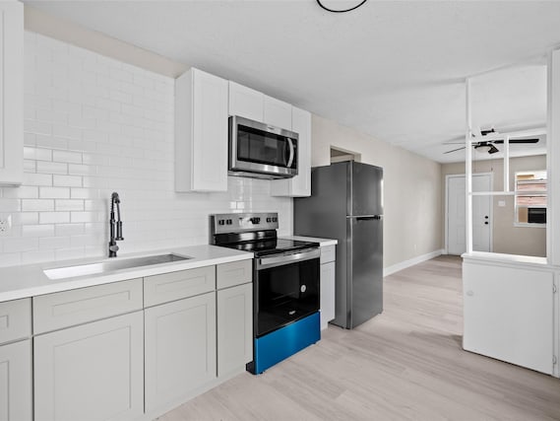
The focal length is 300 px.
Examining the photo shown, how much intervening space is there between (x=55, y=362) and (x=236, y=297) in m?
1.05

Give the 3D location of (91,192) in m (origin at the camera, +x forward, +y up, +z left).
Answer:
(2.10, 0.12, 1.28)

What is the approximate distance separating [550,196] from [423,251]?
193 inches

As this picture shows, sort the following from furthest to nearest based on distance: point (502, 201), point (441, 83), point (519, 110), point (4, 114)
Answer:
point (502, 201) > point (519, 110) > point (441, 83) > point (4, 114)

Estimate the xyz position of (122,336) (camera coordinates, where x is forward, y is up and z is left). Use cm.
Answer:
(167, -68, 85)

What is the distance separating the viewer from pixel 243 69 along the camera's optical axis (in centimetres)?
265

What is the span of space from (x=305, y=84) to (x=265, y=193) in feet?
3.83

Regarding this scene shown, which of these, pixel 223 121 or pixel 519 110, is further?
pixel 519 110

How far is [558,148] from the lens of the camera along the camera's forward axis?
217 centimetres

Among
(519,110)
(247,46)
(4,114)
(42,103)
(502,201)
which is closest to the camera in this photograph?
(4,114)

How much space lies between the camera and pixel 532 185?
637cm

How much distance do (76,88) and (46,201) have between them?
76cm

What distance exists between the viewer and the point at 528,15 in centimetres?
182

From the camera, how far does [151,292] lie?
1.78 metres

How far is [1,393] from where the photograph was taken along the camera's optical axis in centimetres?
132

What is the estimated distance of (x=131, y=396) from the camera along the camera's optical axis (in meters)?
1.71

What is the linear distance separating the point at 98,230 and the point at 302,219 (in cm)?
203

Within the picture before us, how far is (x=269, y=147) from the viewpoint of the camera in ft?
9.13

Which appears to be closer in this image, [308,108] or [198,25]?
[198,25]

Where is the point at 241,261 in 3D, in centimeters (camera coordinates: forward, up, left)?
(223, -38, 28)

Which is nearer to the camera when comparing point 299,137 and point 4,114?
point 4,114

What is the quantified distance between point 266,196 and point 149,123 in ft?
4.39

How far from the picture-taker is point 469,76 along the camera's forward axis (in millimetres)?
2687
